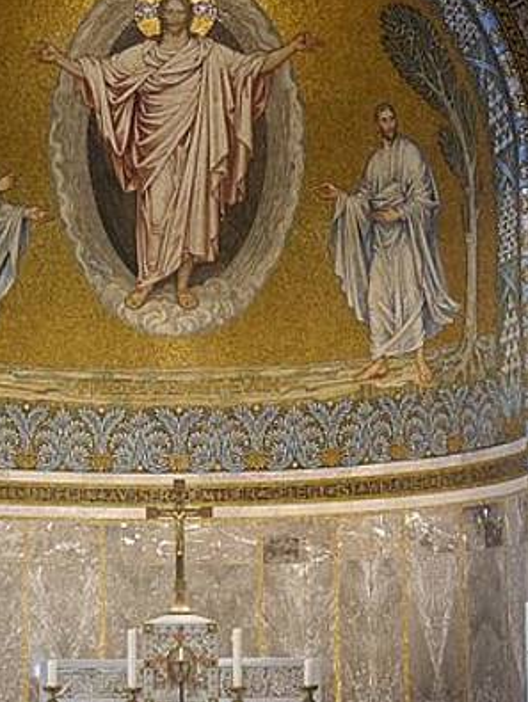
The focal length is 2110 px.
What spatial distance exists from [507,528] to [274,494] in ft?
8.42

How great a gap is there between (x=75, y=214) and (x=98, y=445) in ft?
7.62

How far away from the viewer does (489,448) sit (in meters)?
19.7

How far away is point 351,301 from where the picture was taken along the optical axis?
20977mm

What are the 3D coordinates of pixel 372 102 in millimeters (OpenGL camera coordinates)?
(1068, 2451, -20827)

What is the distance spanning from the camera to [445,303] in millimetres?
20524

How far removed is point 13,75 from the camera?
20790 millimetres

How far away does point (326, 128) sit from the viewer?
21.0m

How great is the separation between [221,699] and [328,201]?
199 inches

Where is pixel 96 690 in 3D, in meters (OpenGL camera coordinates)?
(-1.51, -3.07, -19.13)

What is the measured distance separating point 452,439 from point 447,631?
1.80m

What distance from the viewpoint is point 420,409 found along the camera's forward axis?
2041cm

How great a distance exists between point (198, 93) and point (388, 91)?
1940 mm

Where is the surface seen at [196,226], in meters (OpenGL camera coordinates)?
(-0.68, 1.25, -21.22)

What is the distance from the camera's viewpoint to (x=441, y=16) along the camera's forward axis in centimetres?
1999

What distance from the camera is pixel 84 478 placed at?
68.2ft

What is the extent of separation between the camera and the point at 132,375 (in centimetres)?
2116

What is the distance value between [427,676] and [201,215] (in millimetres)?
5073
